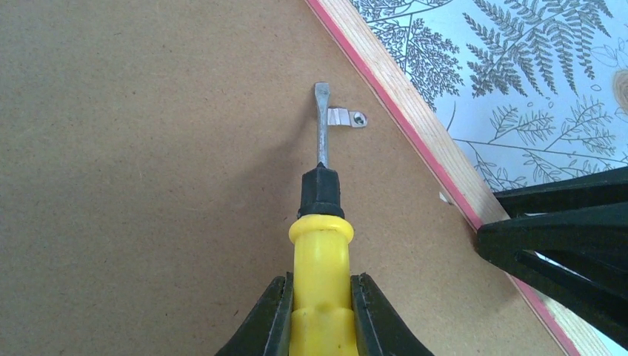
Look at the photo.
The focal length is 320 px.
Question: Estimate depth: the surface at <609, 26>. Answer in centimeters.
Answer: ~22.7 centimeters

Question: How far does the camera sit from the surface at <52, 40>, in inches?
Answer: ~4.7 inches

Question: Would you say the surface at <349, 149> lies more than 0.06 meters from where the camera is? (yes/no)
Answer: yes

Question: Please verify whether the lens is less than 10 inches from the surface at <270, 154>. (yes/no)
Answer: yes

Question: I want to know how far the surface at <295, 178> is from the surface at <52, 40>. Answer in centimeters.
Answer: ~10.4 centimeters

